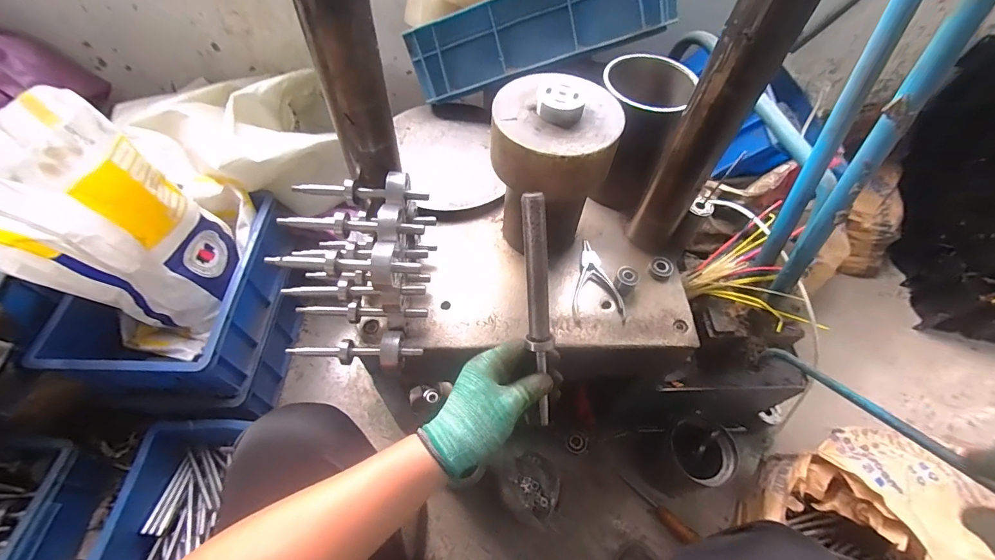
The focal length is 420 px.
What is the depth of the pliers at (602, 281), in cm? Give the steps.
Edges: (584, 240), (624, 322)
Actual span across the view ~ 13.1 cm
Span in the image = sqrt((624 - 584)**2 + (322 - 240)**2) = 91 px
Depth = focal length * actual span / span in the image = 420 * 13.1 / 91 = 60.5 cm
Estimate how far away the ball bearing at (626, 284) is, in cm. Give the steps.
Edges: (633, 268), (619, 294)
Actual span across the view ~ 4.2 cm
Span in the image = sqrt((633 - 619)**2 + (294 - 268)**2) = 30 px
Depth = focal length * actual span / span in the image = 420 * 4.2 / 30 = 58.8 cm
